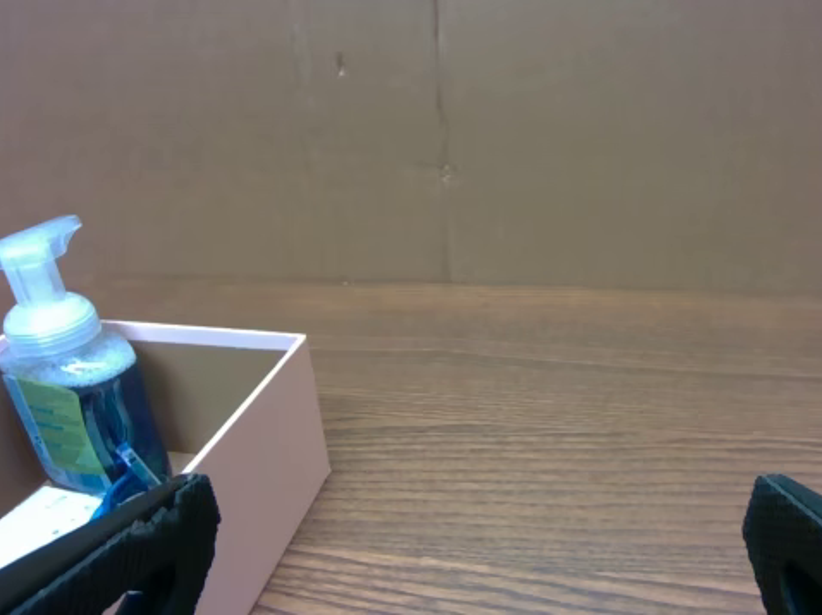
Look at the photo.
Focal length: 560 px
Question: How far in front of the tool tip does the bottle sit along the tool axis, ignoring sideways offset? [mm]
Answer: 187 millimeters

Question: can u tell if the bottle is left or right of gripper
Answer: left

